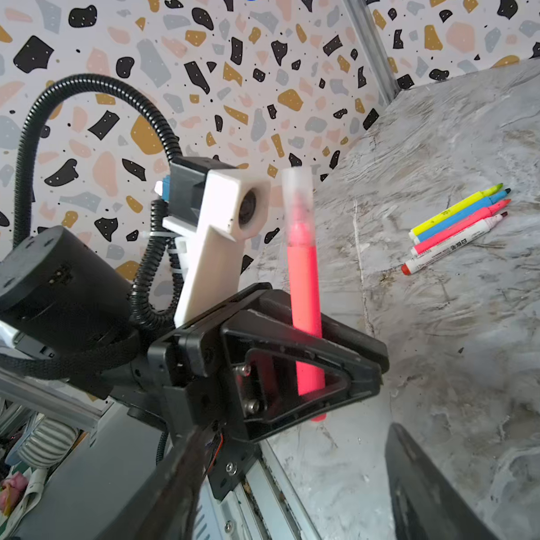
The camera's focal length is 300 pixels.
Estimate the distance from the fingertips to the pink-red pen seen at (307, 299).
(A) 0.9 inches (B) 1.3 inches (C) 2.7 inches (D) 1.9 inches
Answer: C
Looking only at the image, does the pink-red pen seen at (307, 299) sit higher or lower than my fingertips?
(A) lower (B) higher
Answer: B
